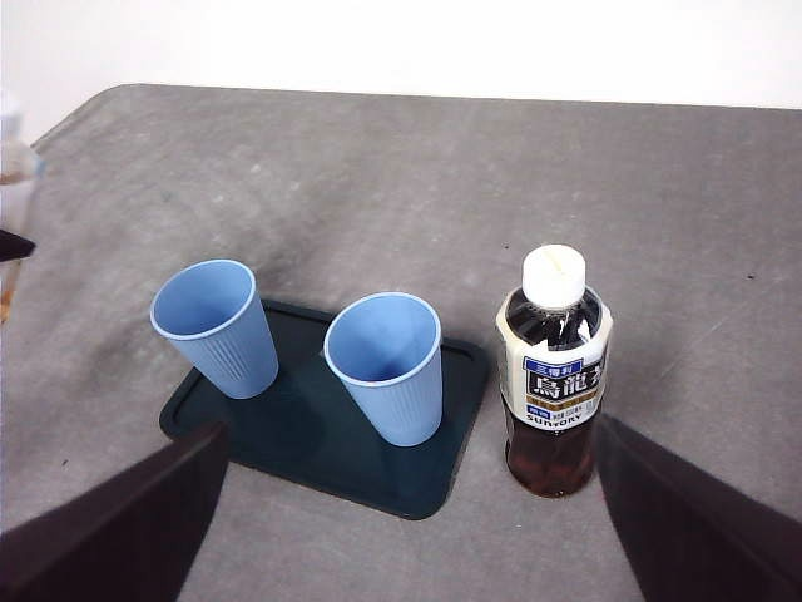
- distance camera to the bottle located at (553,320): 11.4 inches.
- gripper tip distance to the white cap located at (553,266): 6.9 inches.
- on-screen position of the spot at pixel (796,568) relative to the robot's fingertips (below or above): Below.
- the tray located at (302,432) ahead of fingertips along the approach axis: 11.6 inches.
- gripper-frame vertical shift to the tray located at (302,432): Down by 7.9 inches.
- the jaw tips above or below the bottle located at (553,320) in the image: Below.
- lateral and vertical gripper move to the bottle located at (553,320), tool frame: Right by 2.8 inches, down by 1.7 inches.
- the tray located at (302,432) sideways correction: Left by 3.6 inches.
